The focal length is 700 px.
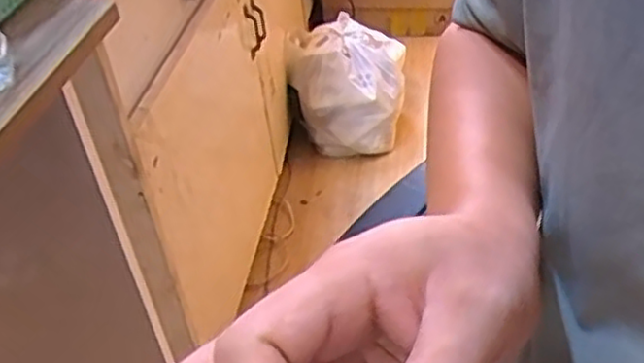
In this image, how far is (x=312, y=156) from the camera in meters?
1.598

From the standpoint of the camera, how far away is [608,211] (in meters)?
0.271

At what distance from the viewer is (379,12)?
195.5cm

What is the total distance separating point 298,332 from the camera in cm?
20.9

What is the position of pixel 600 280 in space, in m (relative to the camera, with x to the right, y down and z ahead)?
(0.122, 0.043, 0.288)

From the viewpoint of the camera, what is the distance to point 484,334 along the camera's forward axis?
207 mm

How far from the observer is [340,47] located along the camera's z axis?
5.468ft

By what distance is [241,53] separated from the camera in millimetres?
1352

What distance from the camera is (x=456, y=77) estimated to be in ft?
1.382

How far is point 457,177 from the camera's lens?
32.5 cm
